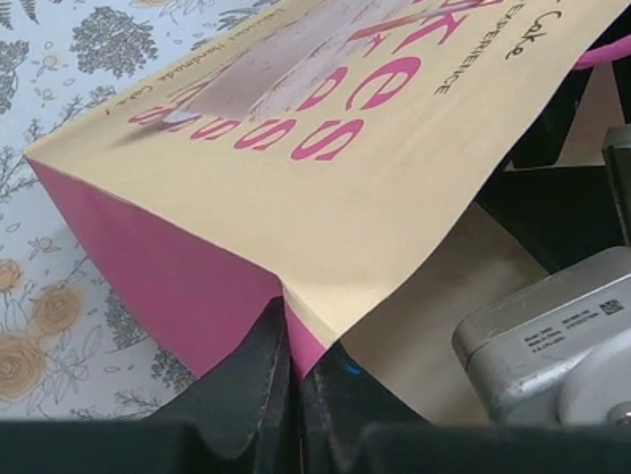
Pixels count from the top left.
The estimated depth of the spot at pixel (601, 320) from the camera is 10.9 cm.
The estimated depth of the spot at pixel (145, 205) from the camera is 17.9 cm.
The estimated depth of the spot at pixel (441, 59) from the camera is 16.2 cm.
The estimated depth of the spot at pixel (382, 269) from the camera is 11.2 cm.
